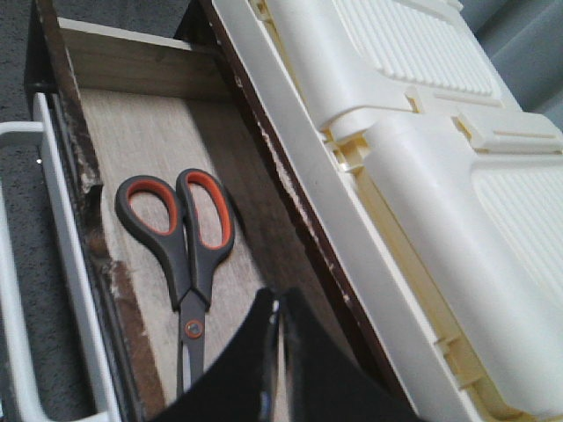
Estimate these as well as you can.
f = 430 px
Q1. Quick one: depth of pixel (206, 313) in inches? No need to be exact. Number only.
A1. 11

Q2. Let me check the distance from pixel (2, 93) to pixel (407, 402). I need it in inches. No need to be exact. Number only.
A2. 17

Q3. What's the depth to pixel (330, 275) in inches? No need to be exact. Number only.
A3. 9

